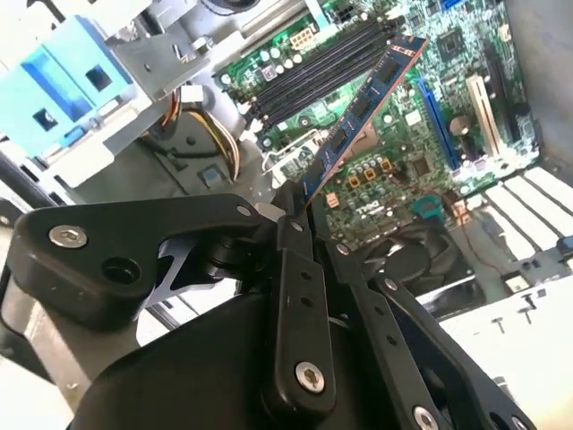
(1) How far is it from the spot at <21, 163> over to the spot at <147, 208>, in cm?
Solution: 18 centimetres
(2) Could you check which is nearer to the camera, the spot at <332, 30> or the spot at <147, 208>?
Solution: the spot at <147, 208>
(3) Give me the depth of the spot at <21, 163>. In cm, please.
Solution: 22 centimetres
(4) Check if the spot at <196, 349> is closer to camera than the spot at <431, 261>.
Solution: yes
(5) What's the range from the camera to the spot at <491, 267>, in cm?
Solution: 30 centimetres
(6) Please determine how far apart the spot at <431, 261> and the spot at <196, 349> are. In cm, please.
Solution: 28 centimetres
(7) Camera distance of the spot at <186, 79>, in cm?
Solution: 25 centimetres
